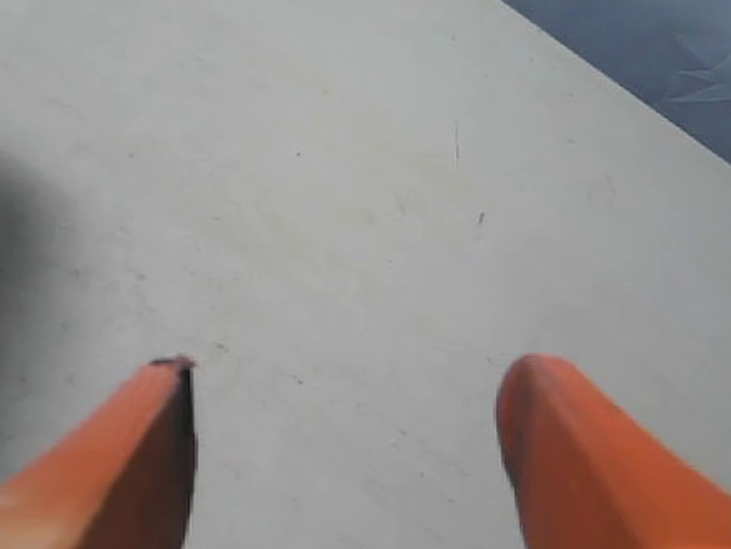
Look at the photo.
Is the spot at column 591, row 14 in excess of 0.35 m from the lens? Yes or no?
yes
Is the spot at column 303, row 0 in excess of 0.26 m from the lens? Yes or no?
yes
Is the spot at column 253, row 222 in excess of 0.3 m from the lens? Yes or no?
yes
Is the spot at column 385, row 313 in excess of 0.4 m from the lens? Yes or no?
yes
Is the spot at column 82, row 544 in excess of 0.036 m from the lens? Yes or no?
yes
Is the spot at column 458, row 533 in excess of 0.9 m from the lens? Yes or no?
no
How far off is the spot at column 537, row 110 from whoever took this picture?
approx. 0.612 m
How much distance lies between the spot at column 303, row 0 and the spot at column 82, row 544, point to point?
approx. 0.528 m
